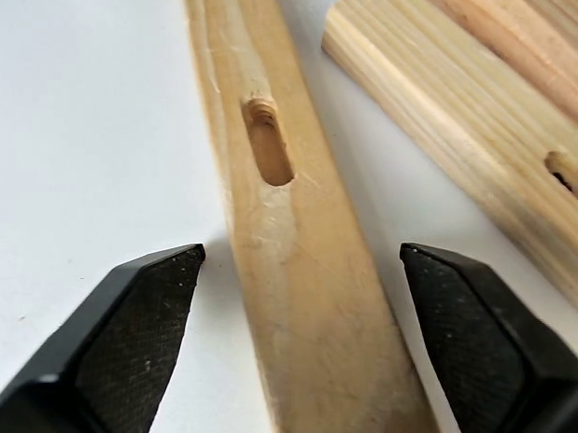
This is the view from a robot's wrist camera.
Seen from the camera, the slotted leg at 275,224 lies at a depth of 3 in.
Seen from the camera, the point at 229,114 lies at a depth of 4 in.
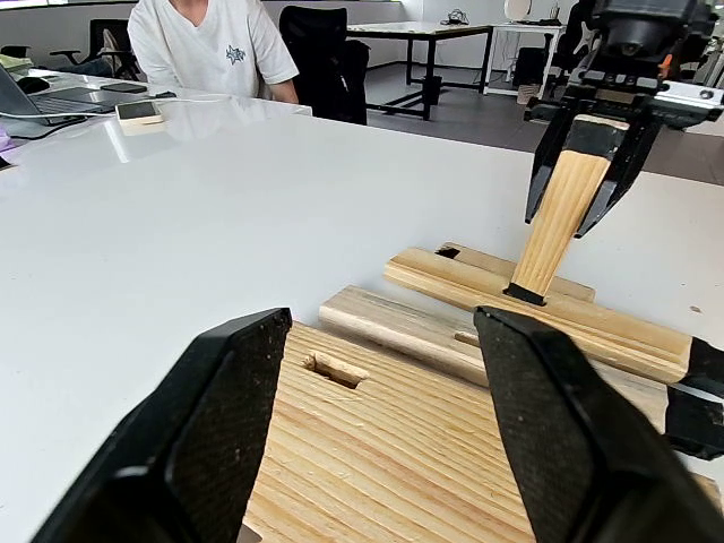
Seen from the camera, the point at 301,332 lies at a depth of 9 in.
Seen from the camera, the outer leg at 589,327 lies at a depth of 9 in.
